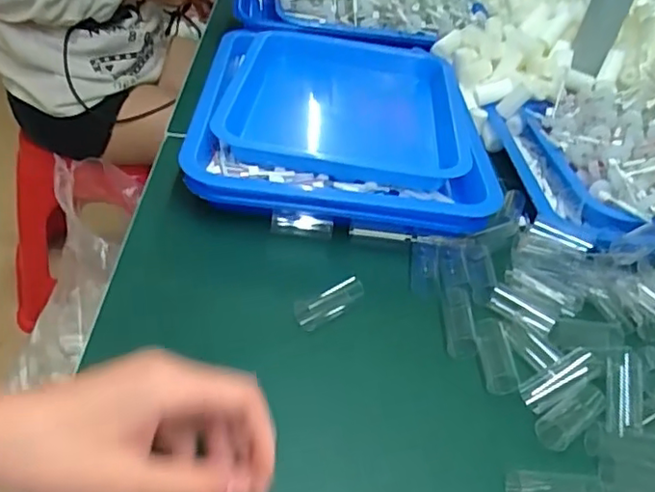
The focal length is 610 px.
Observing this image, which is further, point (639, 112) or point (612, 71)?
point (612, 71)

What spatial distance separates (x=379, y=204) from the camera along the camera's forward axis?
1.567 feet

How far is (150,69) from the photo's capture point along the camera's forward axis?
110.3 centimetres

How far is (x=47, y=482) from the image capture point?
9.82 inches

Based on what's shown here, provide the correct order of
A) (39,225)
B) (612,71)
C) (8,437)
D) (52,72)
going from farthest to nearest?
(39,225)
(52,72)
(612,71)
(8,437)

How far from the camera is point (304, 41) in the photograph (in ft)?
2.34

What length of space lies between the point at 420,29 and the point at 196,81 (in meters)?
0.29

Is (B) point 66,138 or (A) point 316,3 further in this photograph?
(B) point 66,138

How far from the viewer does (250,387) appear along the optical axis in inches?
11.57

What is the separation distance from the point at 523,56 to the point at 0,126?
1.76 metres

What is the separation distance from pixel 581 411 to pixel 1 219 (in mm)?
1546

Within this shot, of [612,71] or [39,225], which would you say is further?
[39,225]

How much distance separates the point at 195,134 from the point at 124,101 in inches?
22.01

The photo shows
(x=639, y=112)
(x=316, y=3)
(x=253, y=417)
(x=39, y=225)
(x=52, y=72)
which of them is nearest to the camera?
(x=253, y=417)

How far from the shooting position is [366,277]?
1.475 feet

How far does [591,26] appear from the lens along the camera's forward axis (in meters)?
0.68

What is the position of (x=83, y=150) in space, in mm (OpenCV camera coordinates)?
(-414, -161, 1033)

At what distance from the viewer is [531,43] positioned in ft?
2.36

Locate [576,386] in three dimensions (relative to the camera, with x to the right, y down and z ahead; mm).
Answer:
(161, 90, 393)

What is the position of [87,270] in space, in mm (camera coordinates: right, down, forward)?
(-470, 48, 1192)

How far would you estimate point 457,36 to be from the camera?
0.73m

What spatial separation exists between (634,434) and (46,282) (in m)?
1.12

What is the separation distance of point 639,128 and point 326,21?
0.37 m
